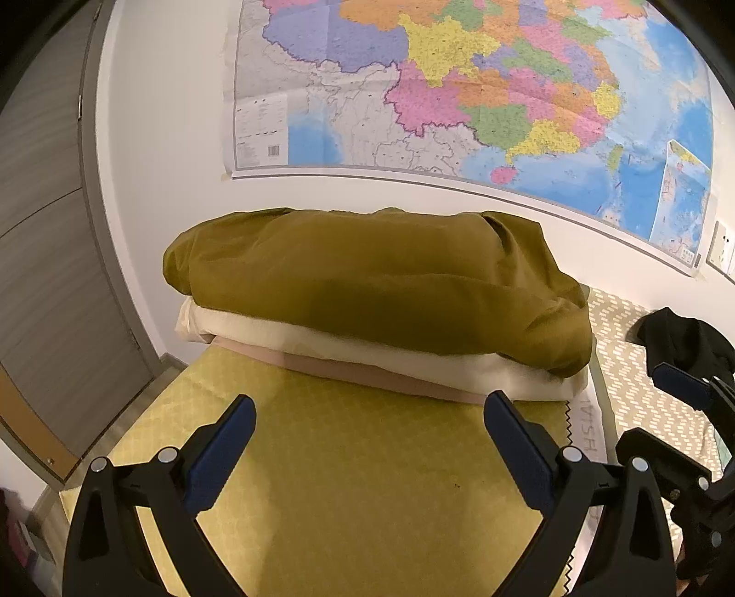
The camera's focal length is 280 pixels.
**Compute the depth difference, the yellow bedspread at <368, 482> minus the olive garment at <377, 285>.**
Approximately -4.3 cm.

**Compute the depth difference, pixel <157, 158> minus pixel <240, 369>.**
Approximately 30.3 cm.

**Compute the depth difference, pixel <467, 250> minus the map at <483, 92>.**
Approximately -4.6 cm.

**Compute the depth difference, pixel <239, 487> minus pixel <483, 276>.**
Approximately -6.3 cm.

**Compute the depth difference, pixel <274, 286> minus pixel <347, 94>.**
Approximately -12.4 cm.

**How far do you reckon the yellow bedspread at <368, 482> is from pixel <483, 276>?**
Approximately 18.6 cm.

